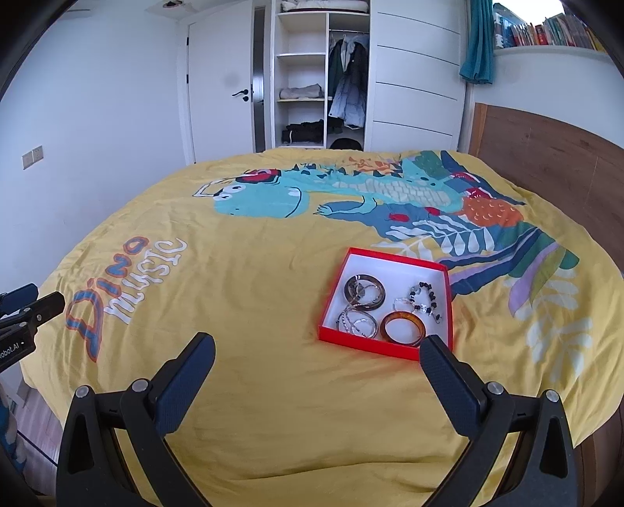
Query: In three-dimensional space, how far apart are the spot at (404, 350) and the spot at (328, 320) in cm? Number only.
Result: 13.3
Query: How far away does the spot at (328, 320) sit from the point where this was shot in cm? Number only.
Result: 38.8
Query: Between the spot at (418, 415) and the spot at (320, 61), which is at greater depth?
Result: spot at (320, 61)
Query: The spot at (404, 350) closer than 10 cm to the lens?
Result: No
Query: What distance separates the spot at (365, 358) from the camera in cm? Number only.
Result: 33.2
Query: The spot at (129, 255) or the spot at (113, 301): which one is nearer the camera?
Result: spot at (113, 301)
